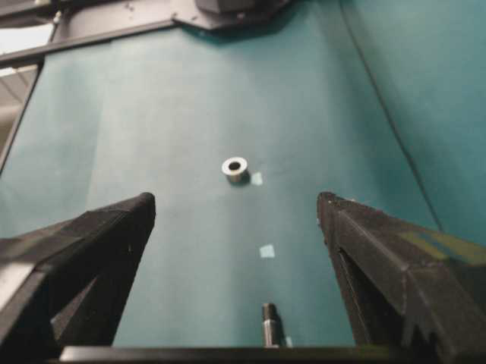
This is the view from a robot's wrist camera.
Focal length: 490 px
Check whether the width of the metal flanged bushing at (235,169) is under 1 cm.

Nope.

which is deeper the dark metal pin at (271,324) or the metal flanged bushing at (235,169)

The metal flanged bushing.

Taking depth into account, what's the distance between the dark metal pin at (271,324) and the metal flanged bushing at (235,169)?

18.3 cm.

